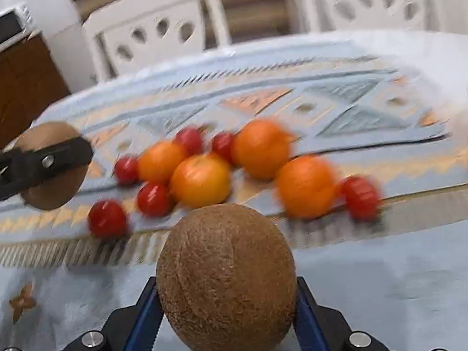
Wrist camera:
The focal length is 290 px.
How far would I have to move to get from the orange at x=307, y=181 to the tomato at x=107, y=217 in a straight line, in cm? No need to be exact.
14cm
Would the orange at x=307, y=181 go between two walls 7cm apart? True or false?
true
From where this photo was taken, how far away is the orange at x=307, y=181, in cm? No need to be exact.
17cm
